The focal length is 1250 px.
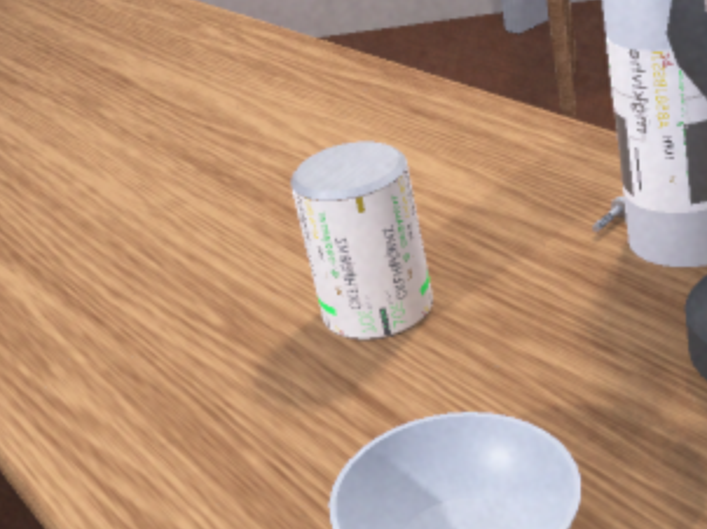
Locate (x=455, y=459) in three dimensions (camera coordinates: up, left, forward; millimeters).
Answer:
(-102, -53, 670)

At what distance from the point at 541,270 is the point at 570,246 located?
1.30 inches

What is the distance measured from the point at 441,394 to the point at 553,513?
139 millimetres

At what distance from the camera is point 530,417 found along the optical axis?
717 mm

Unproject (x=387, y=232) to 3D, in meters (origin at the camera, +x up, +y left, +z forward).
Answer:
(0.020, -0.020, 0.772)

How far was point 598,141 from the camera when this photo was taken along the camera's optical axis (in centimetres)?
99.2

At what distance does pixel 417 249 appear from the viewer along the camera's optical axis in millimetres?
799

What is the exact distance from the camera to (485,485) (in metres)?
0.663

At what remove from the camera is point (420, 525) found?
2.140 ft

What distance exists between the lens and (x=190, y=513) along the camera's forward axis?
2.290 feet

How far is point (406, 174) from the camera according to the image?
776 millimetres

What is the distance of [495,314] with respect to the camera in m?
0.811
